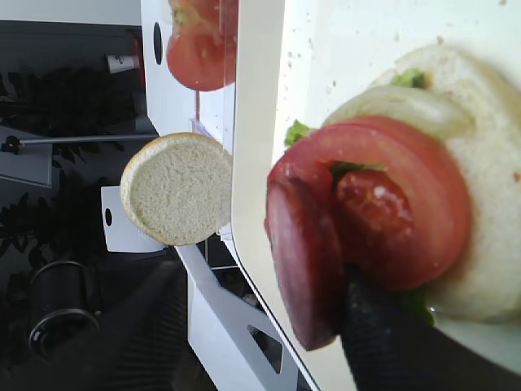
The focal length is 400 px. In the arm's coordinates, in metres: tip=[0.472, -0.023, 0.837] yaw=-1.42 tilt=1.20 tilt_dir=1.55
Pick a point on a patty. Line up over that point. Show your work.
Patty: pixel (303, 261)
Going straight down, the gripper lands at: (426, 263)
Offset right in the picture ≈ 0.011 m (measured parallel to the ground, though from here the point appears left of the landing spot)
Offset up in the picture ≈ 0.013 m
Picture right, in the arm's axes = (cos(yaw), sin(yaw)) = (cos(-1.42), sin(-1.42)) = (0.150, -0.989)
Picture up, in the arm's axes = (-sin(yaw), cos(yaw)) = (0.989, 0.150)
Move = offset right × picture right + offset up × picture up = 0.011 × (0.150, -0.989) + 0.013 × (0.989, 0.150) = (0.015, -0.009) m
Goal = tip + move = (0.472, -0.023) + (0.015, -0.009) = (0.487, -0.032) m
Distance to move = √(0.015² + (-0.009)²) = 0.017 m
Lined up already (within 0.02 m)? 0.017 < 0.02, so yes
